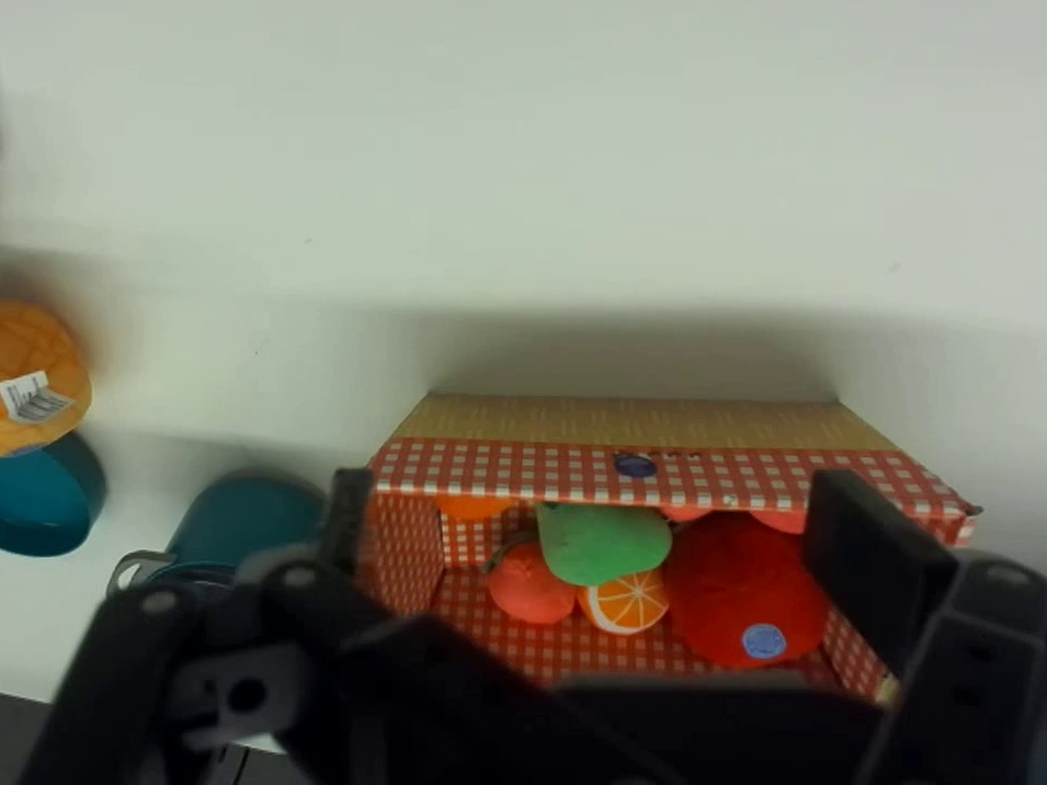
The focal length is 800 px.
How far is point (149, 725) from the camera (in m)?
0.087
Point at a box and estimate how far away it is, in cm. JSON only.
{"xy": [683, 457], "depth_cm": 36.9}
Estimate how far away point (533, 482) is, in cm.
35.3
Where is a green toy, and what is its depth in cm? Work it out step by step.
Position in the image: (605, 542)
Edges: (540, 543), (669, 548)
Size in the image = √((669 - 540)² + (548 - 543)²) = 129 px
Actual size ≈ 6.5 cm
Depth = focal length × actual size / size in the image = 800 × 6.5 / 129 = 40.3 cm
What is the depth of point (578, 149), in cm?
35.7
